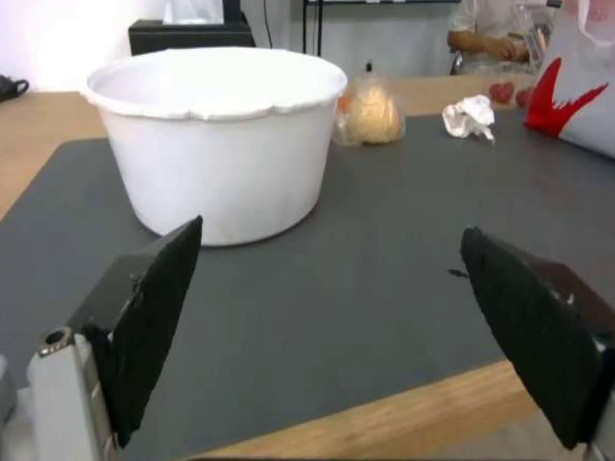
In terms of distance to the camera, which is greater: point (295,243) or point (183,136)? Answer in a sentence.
Of point (295,243) and point (183,136), the one sitting further away is point (295,243).
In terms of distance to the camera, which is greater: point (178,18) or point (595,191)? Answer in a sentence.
Of point (178,18) and point (595,191), the one sitting further away is point (178,18).
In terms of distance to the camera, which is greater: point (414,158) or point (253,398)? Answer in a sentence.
Of point (414,158) and point (253,398), the one sitting further away is point (414,158).
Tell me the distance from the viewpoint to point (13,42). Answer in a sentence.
From the lens, point (13,42) is about 24.5 inches away.
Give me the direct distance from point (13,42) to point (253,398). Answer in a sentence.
distance from point (13,42) to point (253,398) is roughly 29.6 inches
